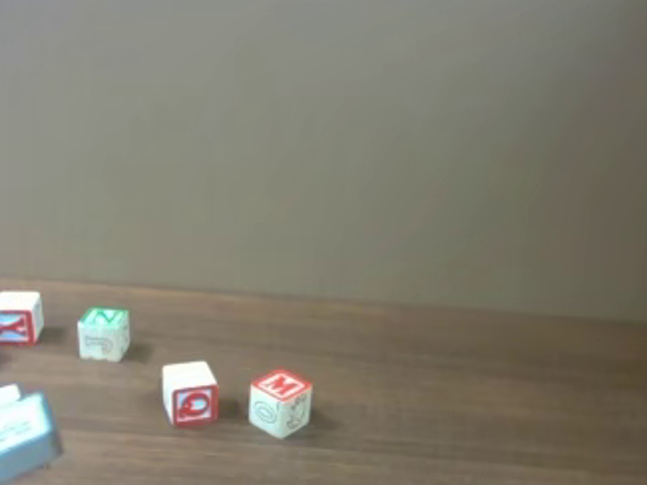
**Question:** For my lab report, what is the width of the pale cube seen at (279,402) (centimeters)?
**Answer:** Looks like 4.1cm.

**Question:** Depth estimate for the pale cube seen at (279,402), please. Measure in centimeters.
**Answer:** Maybe 41.7cm.

